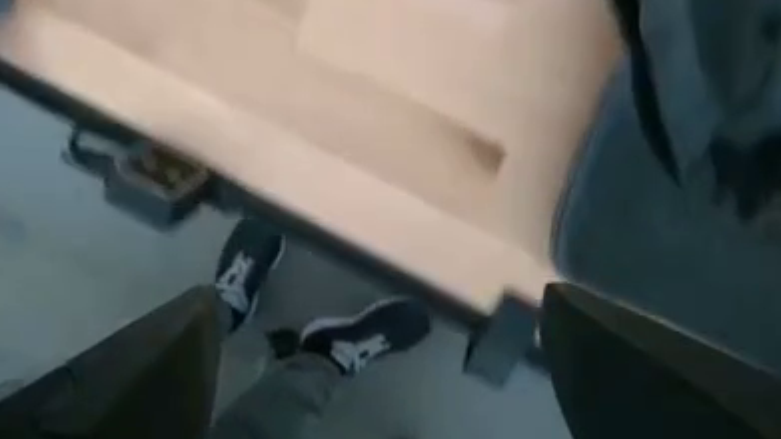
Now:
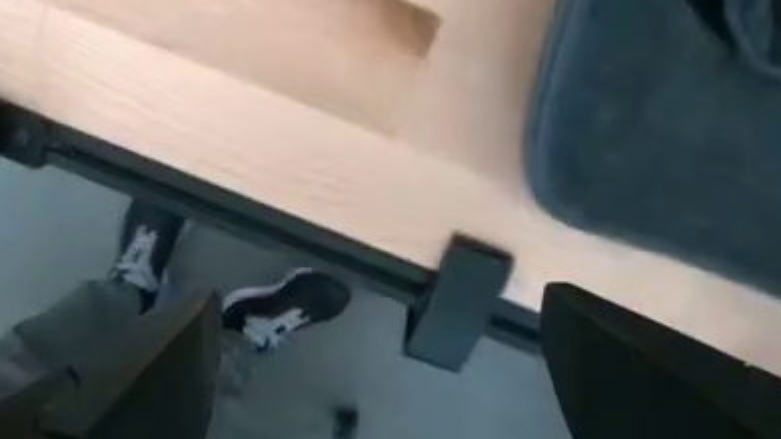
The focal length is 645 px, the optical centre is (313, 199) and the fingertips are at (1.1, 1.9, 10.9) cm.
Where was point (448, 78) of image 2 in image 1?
[508, 193]
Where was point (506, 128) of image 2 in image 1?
[542, 230]
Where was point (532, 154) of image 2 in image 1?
[557, 247]
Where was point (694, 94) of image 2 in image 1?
[666, 219]
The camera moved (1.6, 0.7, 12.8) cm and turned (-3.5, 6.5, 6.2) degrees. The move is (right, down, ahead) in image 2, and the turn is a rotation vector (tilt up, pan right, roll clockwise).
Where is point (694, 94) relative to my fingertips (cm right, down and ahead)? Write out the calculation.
Same point in image 1: (666, 219)
Lens distortion: small
With the camera's turn undone = (666, 219) rotated by (3.5, -6.5, -6.2) degrees = (575, 147)
Parallax in x = 575 - 694 = -119 px
Pixels from centre = 575 - 313 = 262 px
Depth = (focal length * move right - pixels from centre * move ahead) / parallax = (645 * 1.6 - 262 * 12.8) / (-119) = (1032 - 3353.6) / (-119) = -2321.6 / (-119) = 19.5 cm
Right of the camera = (x - centre x) * depth / focal length = (694 - 313) * 19.5 / 645 = 11.5 cm
Down from the camera = (y - centre y) * depth / focal length = (94 - 199) * 19.5 / 645 = -3.2 cm
From the fingertips = (right, down, depth) - fingertips = (11.5, -3.2, 19.5) - (1.1, 1.9, 10.9) = (10.4, -5.1, 8.6) cm
Would the fingertips close on that exact spot? no
